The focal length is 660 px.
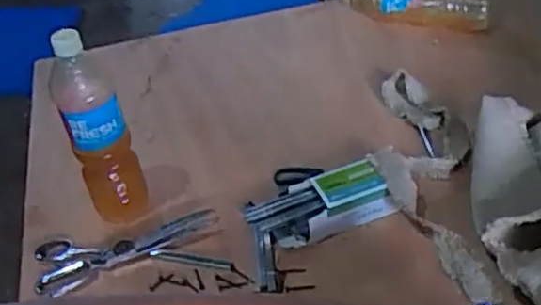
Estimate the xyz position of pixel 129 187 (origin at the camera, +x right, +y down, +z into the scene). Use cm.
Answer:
(-19.2, 4.8, 90.1)

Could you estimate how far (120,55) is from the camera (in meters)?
1.23

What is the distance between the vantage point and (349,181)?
854 millimetres

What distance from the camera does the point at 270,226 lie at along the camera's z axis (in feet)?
2.82

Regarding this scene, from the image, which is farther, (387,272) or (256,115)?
(256,115)

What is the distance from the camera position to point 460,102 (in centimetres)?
107.5

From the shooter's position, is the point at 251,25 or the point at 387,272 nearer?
the point at 387,272

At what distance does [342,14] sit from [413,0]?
5.08 inches

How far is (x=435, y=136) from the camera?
0.99 m

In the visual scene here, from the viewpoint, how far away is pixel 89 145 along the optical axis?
0.82 meters

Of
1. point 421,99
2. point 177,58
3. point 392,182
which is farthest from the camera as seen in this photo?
point 177,58

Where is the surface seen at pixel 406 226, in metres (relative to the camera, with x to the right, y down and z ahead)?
(0.175, 0.095, 0.839)

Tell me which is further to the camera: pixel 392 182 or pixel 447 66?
pixel 447 66

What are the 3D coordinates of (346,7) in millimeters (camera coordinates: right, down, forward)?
(142, -270, 1226)

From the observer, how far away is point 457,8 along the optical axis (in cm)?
118.2

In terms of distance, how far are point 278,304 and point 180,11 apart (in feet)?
8.40

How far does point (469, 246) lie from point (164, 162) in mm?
475

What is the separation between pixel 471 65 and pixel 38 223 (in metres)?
0.73

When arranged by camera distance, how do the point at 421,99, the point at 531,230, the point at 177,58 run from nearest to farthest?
the point at 531,230 < the point at 421,99 < the point at 177,58

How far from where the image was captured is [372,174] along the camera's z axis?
0.85 m

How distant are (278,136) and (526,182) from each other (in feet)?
1.25

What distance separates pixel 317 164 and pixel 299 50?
326mm

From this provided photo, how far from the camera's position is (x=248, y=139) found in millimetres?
1045
